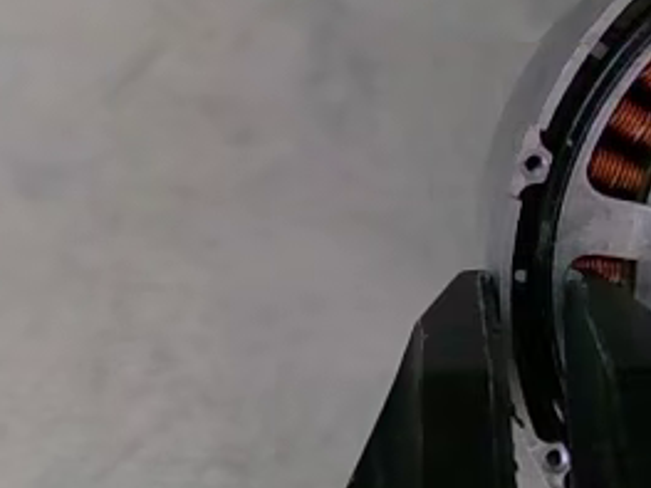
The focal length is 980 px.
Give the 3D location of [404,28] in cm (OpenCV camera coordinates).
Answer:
(1.3, -3.4, 15.3)

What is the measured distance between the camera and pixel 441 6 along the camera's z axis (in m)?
0.15

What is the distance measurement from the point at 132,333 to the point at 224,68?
4.2cm

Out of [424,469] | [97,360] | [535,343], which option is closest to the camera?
[424,469]

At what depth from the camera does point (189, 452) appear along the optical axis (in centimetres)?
14.6

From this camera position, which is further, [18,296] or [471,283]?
[18,296]

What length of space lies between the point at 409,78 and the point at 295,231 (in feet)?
0.10

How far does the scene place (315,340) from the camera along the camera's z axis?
0.486 ft

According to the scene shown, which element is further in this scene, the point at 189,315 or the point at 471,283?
the point at 189,315

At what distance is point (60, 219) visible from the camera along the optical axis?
150 millimetres

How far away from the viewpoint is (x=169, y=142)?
0.15m

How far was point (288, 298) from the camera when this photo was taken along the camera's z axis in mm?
149

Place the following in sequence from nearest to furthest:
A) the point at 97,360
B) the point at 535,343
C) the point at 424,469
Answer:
the point at 424,469
the point at 535,343
the point at 97,360

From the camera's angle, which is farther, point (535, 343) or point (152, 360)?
point (152, 360)

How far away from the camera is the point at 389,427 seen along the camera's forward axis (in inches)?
3.03

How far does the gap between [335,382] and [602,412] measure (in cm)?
7.3

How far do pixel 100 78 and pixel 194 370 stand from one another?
47 millimetres

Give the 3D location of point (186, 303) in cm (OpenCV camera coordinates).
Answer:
(-2.0, 0.8, 14.9)

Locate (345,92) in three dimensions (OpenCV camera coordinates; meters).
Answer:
(0.003, -0.024, 0.152)

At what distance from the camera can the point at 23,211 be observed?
15.0cm

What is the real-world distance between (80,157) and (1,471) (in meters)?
0.05

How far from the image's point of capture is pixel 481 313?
0.279 feet
